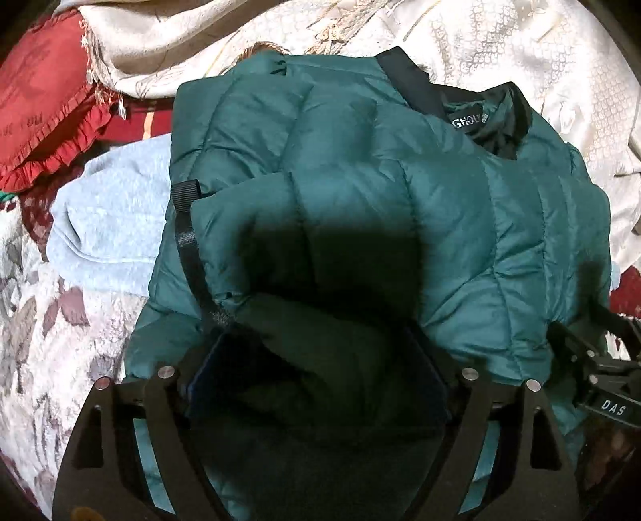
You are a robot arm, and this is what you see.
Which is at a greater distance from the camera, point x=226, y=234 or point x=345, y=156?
Point x=345, y=156.
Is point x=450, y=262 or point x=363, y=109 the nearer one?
Point x=450, y=262.
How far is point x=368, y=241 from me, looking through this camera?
9.8 cm.
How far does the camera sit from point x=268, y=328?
8.9 cm.
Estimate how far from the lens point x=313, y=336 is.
9.0 cm.
